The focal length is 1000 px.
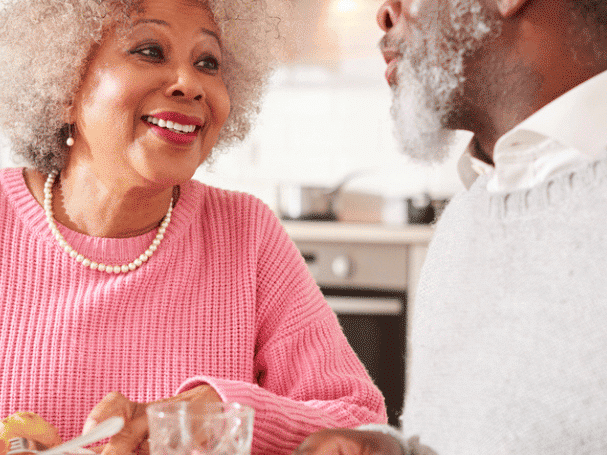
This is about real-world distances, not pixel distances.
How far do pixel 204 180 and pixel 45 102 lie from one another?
6.83 ft

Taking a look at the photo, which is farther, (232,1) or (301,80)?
(301,80)

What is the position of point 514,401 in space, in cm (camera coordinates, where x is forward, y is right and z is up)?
(71, 15, -12)

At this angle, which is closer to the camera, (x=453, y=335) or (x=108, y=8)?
(x=453, y=335)

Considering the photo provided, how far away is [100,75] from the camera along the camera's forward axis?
1.29m

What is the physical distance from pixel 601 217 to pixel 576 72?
0.16m

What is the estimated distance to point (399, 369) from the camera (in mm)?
2854

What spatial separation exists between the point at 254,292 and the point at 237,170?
2.29 meters

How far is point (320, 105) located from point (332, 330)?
2.33m

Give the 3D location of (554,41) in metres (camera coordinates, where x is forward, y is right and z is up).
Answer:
(0.81, 0.20, 0.15)

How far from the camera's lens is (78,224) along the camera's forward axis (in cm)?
132

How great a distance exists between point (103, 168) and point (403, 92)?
0.53 meters

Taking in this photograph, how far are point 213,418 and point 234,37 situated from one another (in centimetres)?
75

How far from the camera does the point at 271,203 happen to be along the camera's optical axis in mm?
3439

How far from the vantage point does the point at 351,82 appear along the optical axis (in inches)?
138

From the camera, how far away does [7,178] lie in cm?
135

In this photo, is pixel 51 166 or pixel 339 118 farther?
pixel 339 118

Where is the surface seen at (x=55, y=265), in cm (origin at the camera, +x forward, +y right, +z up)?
(126, -32, -5)

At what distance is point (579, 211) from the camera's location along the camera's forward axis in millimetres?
724

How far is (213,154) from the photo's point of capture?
1510 millimetres

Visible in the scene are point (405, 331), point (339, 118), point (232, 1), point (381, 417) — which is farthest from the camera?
point (339, 118)

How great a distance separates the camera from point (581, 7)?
80cm

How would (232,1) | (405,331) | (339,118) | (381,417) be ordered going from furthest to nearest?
(339,118) > (405,331) > (232,1) > (381,417)
